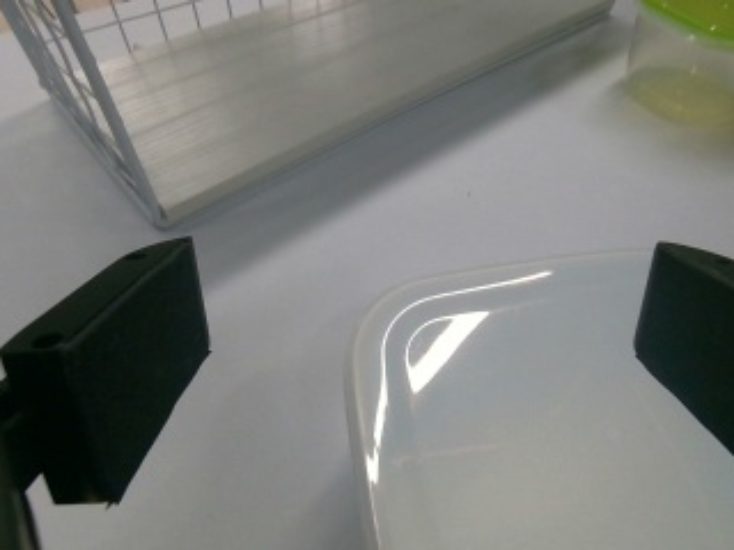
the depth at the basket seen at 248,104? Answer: 0.295 meters.
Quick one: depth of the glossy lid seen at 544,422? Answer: 0.188 meters.
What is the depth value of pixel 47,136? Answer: 0.299 meters.
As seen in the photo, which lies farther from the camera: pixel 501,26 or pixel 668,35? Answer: Pixel 501,26.
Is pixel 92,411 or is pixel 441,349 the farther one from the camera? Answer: Pixel 441,349.
